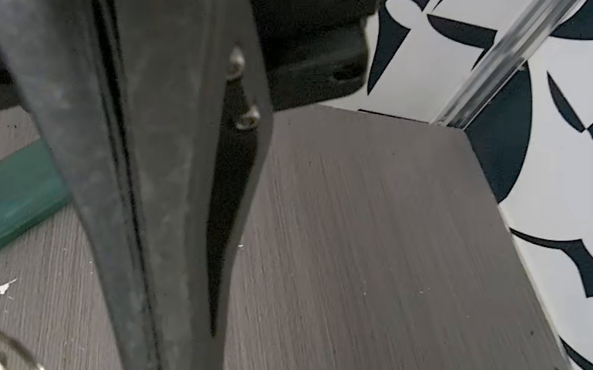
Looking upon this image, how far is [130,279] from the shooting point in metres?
0.086

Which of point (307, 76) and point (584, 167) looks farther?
point (584, 167)

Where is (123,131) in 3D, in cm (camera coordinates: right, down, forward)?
(-3.1, -0.9, 8.8)

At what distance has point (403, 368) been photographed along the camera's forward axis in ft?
1.821

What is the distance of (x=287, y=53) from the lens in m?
0.133

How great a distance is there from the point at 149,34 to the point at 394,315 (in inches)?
21.45

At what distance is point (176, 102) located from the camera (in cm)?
8.6

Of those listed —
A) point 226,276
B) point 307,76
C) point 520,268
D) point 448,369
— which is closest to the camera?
point 226,276

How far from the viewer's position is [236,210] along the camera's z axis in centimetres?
12.1

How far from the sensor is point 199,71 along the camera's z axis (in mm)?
86

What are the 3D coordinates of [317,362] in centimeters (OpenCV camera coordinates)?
(1.6, 16.3, 51.6)

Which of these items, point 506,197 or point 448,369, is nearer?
point 448,369

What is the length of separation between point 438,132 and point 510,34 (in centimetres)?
15.0

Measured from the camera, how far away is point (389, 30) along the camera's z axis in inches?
31.33

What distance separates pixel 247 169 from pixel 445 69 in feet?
2.565

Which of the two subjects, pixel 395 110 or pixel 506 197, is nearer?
pixel 506 197

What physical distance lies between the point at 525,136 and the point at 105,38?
797mm

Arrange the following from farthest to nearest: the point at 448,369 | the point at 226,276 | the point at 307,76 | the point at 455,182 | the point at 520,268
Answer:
the point at 455,182 > the point at 520,268 > the point at 448,369 > the point at 307,76 > the point at 226,276

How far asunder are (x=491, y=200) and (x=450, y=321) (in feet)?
0.735

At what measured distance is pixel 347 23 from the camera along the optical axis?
0.134 meters

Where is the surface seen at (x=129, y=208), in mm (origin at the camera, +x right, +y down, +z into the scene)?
(-29, 4, 87)

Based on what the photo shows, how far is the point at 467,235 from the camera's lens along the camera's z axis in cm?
72.3

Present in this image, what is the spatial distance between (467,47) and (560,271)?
315 mm
